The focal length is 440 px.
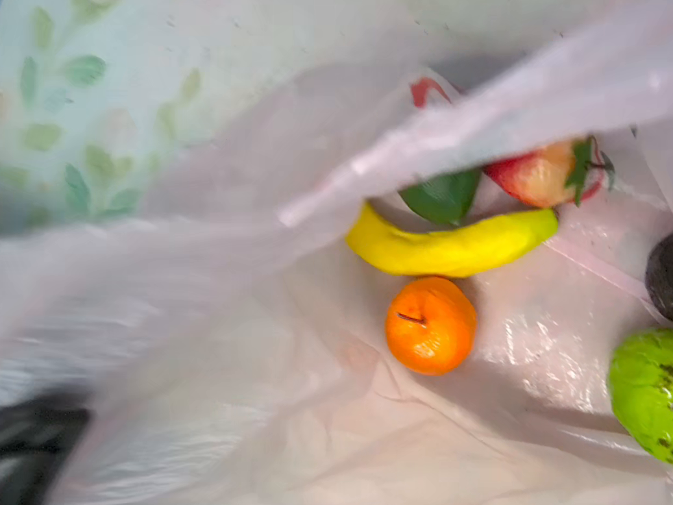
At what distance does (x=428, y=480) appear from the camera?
0.304m

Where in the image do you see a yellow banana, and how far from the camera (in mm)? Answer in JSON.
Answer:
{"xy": [449, 248], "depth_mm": 283}

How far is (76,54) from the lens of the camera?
0.507 meters

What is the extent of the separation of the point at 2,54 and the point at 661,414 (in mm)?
661

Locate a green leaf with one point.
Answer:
[439, 198]

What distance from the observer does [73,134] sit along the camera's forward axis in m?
0.500

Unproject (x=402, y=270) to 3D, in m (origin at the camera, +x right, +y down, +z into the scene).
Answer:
(0.047, 0.012, 0.301)

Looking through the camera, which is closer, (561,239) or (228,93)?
(561,239)

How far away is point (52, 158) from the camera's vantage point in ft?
1.667

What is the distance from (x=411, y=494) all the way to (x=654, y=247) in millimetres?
238

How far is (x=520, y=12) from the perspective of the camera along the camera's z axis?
31.5cm

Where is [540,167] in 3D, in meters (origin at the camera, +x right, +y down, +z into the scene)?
(0.124, -0.048, 0.250)

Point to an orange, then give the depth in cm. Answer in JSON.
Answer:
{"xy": [429, 326], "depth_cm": 26.8}

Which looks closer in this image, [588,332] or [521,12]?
[588,332]

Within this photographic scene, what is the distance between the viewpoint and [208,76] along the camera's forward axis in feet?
1.426

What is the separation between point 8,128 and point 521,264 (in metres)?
0.521

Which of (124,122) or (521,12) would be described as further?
(124,122)

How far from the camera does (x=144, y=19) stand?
47.4 cm

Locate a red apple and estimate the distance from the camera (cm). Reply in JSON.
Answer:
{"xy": [544, 174], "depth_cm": 25.0}

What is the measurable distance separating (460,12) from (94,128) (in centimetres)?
35.3

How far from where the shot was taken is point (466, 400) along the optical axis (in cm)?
29.8
